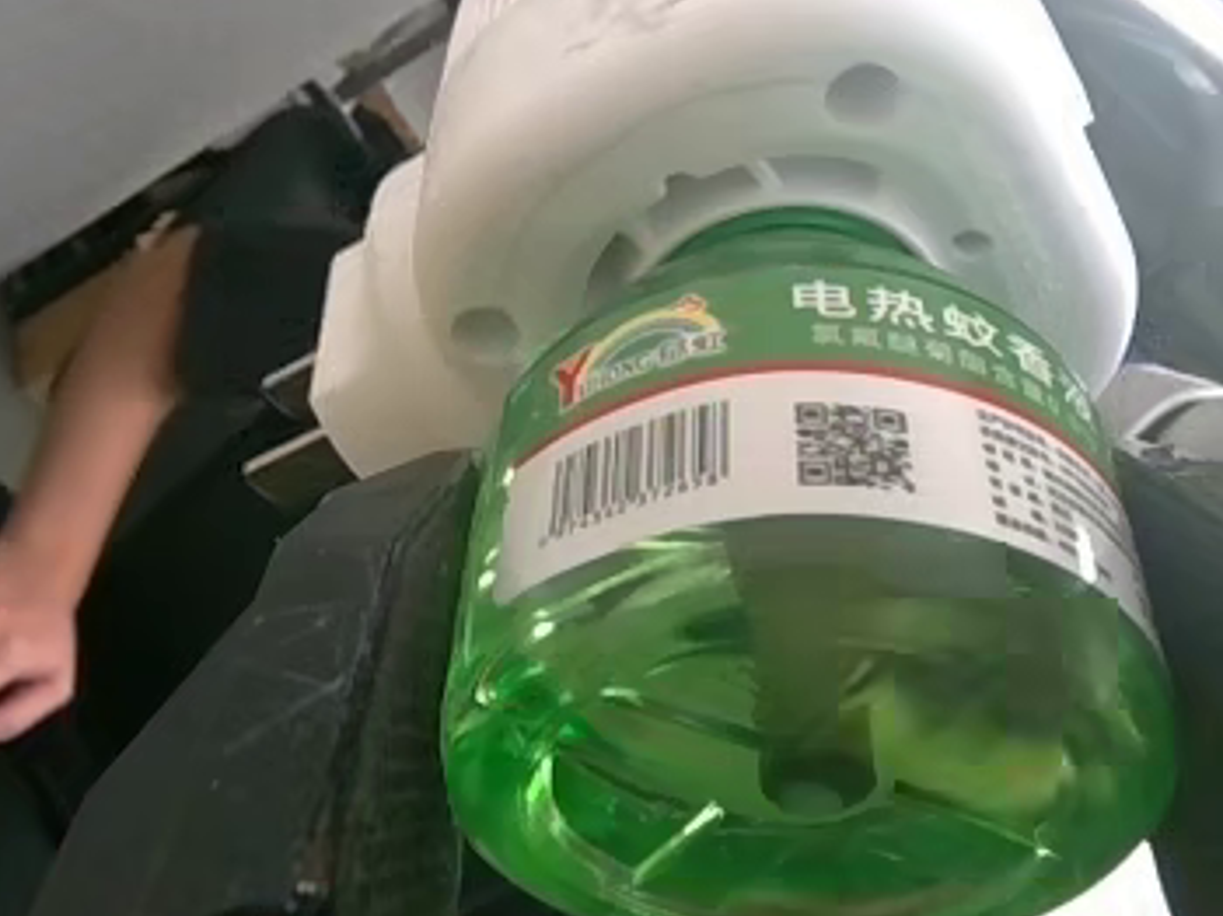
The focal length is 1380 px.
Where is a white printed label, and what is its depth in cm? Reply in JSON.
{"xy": [746, 445], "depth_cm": 7.2}
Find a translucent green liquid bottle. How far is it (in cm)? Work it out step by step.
Position in the image: (805, 687)
Edges: (466, 585), (1140, 585)
Size in pixels = 1140 - 466 = 674 px
Physical size ~ 3.8 cm
Distance = focal length * physical size / size in pixels = 1380 * 3.8 / 674 = 7.8 cm
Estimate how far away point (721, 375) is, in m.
0.076
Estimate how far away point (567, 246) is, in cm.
10.5
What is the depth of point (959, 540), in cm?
6.9
